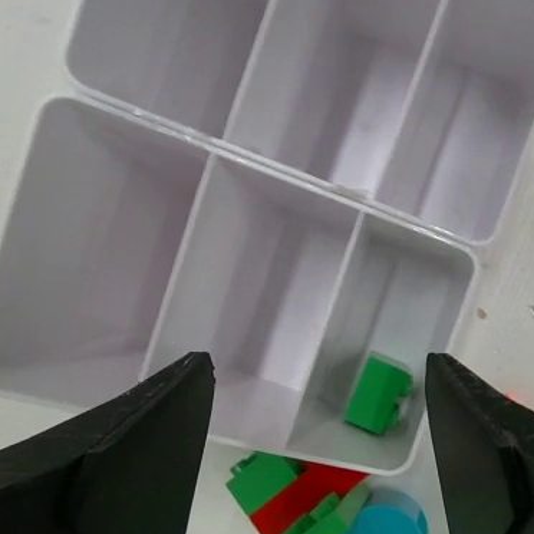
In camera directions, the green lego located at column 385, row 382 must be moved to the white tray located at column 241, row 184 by 58mm left, 81mm up and 42mm back.
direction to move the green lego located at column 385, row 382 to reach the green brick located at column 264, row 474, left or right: left
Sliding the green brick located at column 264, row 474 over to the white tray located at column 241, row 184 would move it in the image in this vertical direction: up.
